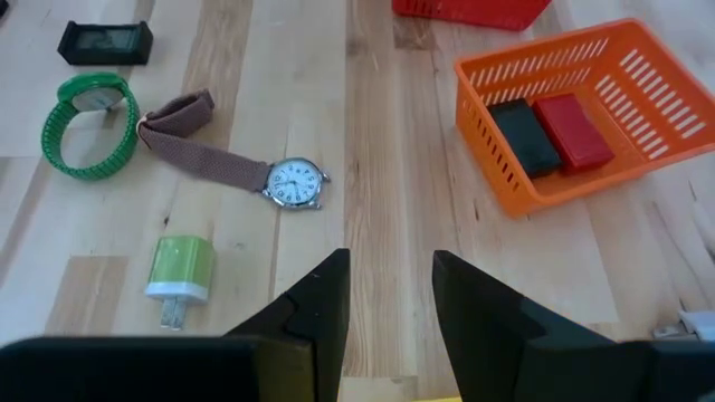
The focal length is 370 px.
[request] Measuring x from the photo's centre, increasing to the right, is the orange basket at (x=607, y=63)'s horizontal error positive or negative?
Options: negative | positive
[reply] positive
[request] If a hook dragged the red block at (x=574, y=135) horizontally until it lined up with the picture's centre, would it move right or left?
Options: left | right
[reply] left
